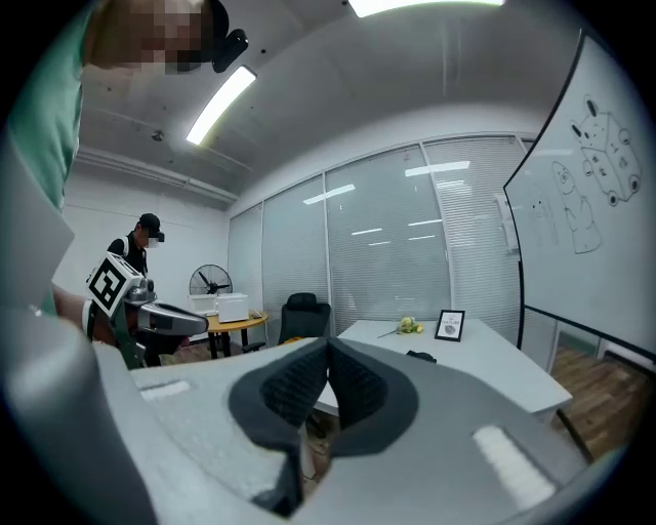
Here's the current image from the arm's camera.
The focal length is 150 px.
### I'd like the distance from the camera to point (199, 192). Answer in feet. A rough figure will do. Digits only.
7

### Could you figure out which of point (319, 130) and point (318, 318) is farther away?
point (319, 130)

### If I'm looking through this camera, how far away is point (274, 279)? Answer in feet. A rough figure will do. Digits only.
7

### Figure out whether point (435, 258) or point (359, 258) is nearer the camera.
point (435, 258)

